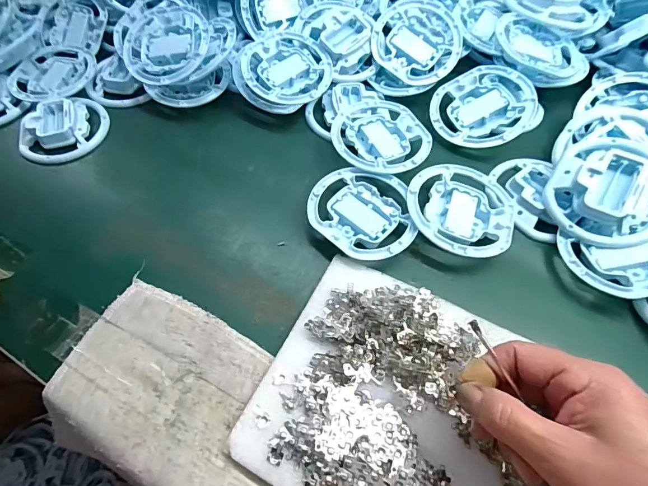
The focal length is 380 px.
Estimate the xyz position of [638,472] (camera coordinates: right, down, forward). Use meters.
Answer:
(0.137, 0.101, 0.182)

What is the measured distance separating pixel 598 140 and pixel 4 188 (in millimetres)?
613

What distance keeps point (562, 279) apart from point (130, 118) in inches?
19.84

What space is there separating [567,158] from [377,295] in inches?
9.49

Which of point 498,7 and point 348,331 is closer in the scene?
point 348,331

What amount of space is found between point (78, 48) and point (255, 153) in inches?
11.81

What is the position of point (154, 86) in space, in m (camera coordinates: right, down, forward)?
(-0.212, -0.194, 0.453)

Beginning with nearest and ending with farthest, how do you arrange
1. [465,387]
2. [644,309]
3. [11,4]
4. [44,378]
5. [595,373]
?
[595,373] → [465,387] → [44,378] → [644,309] → [11,4]

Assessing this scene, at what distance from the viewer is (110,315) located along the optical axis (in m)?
0.32

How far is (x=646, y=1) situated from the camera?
0.52 meters

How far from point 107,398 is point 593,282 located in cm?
41.9

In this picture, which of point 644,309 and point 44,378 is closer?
point 44,378

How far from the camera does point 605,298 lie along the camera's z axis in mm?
375

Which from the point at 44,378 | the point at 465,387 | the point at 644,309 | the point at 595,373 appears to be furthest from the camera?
the point at 644,309

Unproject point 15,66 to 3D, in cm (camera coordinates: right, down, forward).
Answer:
(-40.3, -23.0, 45.8)

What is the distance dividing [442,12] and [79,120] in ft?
1.51

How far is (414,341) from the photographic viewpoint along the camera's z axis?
0.30 m

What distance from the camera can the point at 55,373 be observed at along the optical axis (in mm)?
287

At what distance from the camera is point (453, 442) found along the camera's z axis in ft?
0.94

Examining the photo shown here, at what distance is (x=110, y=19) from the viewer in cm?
49.8

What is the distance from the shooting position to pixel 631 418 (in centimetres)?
19.7

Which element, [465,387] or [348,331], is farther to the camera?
[348,331]

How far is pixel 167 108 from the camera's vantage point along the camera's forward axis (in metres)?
0.45
